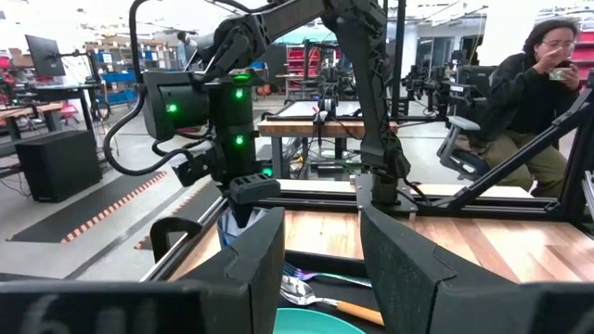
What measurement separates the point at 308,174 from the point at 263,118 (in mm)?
875

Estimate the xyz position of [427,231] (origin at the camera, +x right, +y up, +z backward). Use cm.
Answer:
(25.7, -12.4, -59.8)

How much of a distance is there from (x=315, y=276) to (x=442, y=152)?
6.552ft

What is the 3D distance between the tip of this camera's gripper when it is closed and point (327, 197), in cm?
62.5

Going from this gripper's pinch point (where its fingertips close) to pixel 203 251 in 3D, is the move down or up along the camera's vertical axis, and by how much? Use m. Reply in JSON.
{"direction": "down", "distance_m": 0.133}

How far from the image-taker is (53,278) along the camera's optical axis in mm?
1782

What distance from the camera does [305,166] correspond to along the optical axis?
2.615 metres

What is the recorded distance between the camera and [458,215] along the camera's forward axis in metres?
0.642

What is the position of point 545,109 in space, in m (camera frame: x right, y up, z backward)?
(1.541, 0.378, -1.858)

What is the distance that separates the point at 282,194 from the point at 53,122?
3.627m

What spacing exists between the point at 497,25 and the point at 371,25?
16.493 ft

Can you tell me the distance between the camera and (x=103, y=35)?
4870 mm

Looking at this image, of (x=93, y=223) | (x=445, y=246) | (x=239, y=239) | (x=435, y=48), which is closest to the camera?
(x=239, y=239)

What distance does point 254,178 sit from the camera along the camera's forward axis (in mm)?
381

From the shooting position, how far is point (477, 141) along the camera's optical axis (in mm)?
1958

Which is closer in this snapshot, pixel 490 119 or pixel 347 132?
pixel 347 132

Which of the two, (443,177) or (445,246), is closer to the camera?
(445,246)

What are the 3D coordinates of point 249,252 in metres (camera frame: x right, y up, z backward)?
(-0.011, -0.019, -0.069)

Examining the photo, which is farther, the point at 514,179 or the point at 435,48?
the point at 435,48

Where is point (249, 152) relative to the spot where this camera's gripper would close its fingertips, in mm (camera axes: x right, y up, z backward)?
(-77, 42, -295)

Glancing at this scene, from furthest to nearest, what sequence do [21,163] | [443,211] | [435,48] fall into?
[435,48]
[21,163]
[443,211]

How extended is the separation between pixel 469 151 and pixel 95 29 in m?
5.649

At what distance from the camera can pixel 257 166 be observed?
0.419 metres

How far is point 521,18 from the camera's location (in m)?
3.968

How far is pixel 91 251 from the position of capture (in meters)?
2.028

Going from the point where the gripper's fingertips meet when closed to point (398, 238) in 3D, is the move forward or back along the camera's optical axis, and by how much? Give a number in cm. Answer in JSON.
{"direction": "back", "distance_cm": 3.1}

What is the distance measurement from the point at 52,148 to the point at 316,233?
10.163ft
